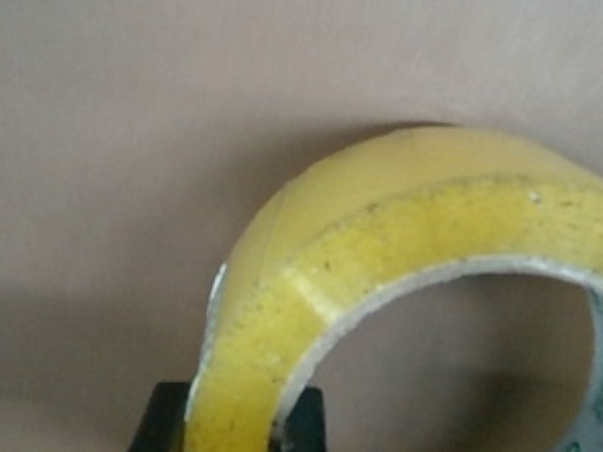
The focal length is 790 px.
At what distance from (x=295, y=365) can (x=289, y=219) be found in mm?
28

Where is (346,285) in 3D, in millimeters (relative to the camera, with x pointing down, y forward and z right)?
(9, 128, 7)

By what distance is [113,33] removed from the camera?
169mm

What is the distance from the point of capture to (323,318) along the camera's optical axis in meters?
0.13

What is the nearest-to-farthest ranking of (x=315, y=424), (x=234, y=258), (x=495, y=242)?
(x=495, y=242) < (x=315, y=424) < (x=234, y=258)

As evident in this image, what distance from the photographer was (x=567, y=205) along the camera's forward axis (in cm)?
12.5

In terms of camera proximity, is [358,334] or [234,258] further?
[358,334]

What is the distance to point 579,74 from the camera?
18.3 cm

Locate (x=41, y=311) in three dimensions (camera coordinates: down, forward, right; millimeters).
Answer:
(20, 184, -60)

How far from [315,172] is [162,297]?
1.93 inches

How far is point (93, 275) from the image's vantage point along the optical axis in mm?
183

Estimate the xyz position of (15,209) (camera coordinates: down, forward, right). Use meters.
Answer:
(-0.004, 0.177, -0.064)

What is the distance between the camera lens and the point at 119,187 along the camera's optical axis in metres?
0.18

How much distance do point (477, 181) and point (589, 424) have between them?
0.280ft

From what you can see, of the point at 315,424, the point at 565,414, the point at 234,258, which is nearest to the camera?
the point at 315,424

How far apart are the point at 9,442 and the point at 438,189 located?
12.7 centimetres

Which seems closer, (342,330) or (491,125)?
(342,330)

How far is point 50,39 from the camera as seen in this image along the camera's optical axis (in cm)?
16.8

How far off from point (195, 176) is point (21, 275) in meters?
0.05

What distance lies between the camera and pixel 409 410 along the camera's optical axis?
199mm

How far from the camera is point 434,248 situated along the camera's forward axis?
0.416 feet
